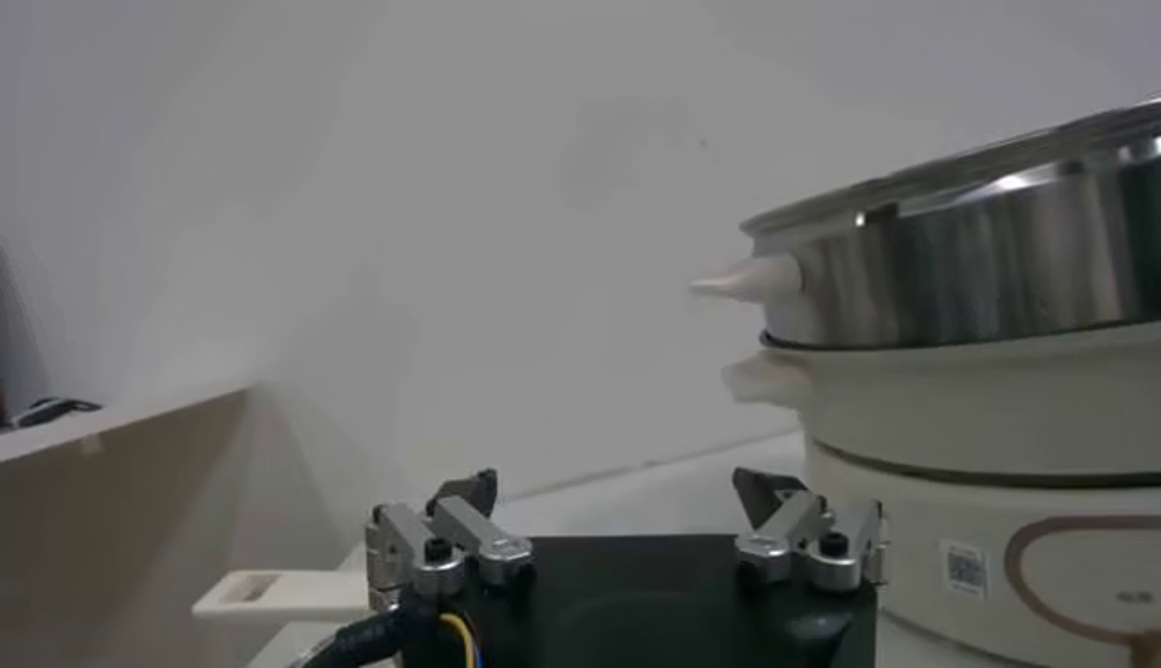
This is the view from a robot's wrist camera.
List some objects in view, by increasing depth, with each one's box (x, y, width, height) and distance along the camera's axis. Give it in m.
1. stainless steel steamer pot: [742, 100, 419, 250], 0.206 m
2. white electric cooker: [693, 102, 468, 566], 0.226 m
3. white plastic handle: [689, 254, 115, 49], 0.296 m
4. white plastic handle: [722, 352, 91, 56], 0.327 m
5. white plastic handle: [192, 570, 178, 54], 0.335 m
6. black object: [9, 398, 93, 30], 0.548 m

